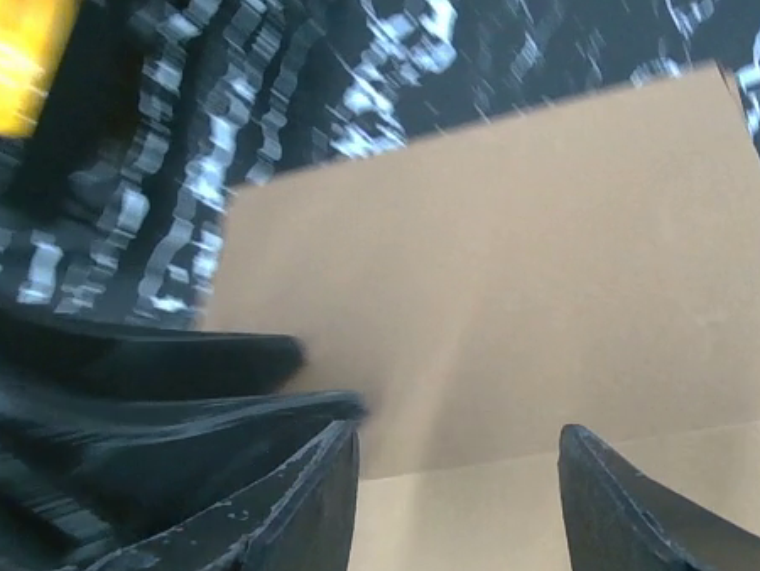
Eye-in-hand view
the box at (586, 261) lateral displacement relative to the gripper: right 4.9 centimetres
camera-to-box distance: 25.3 centimetres
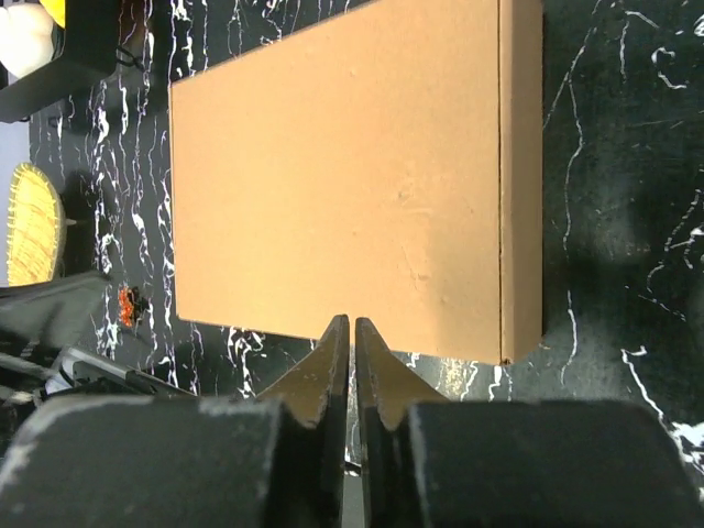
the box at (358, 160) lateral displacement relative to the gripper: right 0.3 centimetres
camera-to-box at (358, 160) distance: 23.0 centimetres
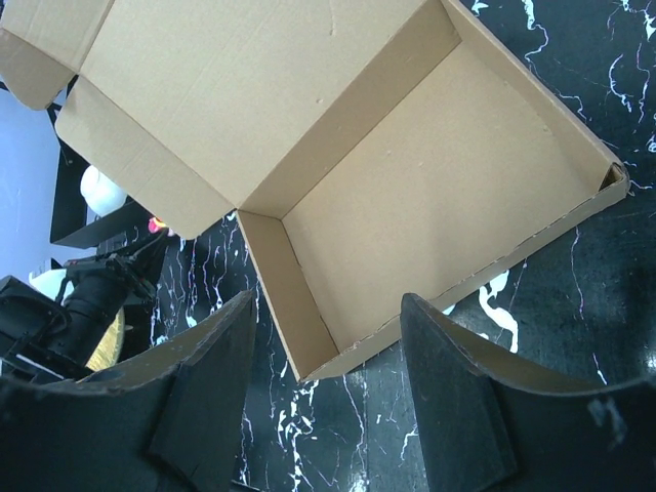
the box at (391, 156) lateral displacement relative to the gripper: right 5.5 centimetres
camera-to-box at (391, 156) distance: 36.0 centimetres
